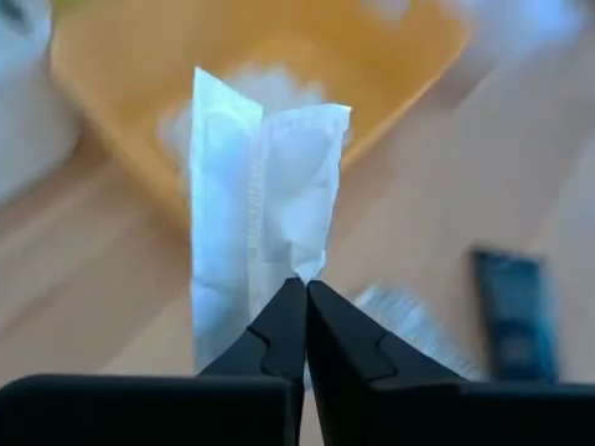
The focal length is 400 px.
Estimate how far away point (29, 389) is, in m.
0.035
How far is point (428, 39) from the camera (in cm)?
24.4
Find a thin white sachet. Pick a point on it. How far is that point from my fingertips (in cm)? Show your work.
Where the fingertips would meet: pixel (302, 296), depth ≈ 11.0 cm
Thin white sachet: pixel (265, 160), depth ≈ 11.1 cm
Ahead = object depth − fingertip depth = 11.1 − 11.0 = 0.1 cm
Right of the fingertips ≈ -1.0 cm
Down from the fingertips ≈ -3.7 cm
Distance = √(ahead² + right² + down²) = √(0.1² + (-1.0)² + (-3.7)²) = 3.8 cm
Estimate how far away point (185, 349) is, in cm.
20.8
